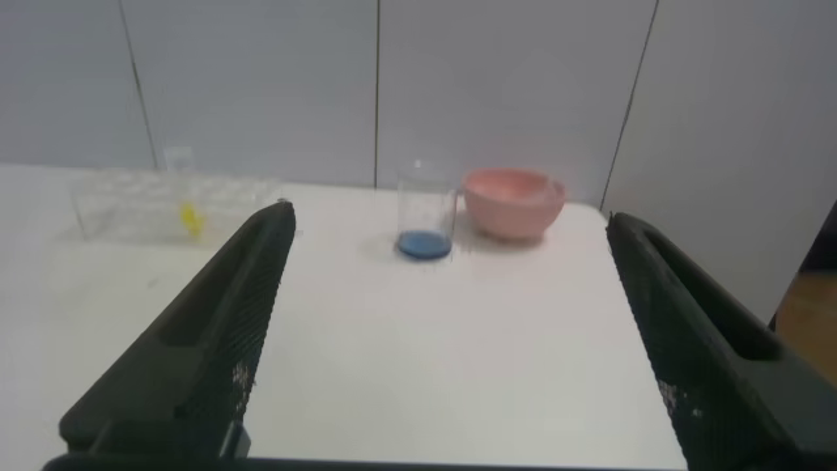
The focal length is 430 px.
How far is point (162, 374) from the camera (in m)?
0.069
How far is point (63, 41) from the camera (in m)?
0.684
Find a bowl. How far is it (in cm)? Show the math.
Pixel: (521, 211)
Opposite edges: (466, 204), (563, 204)
Span in pixels = 563 - 466 = 97 px
Physical span ≈ 12.6 cm
Depth = focal length · physical span / span in pixels = 430 · 12.6 / 97 = 55.9 cm
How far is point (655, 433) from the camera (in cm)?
32.4
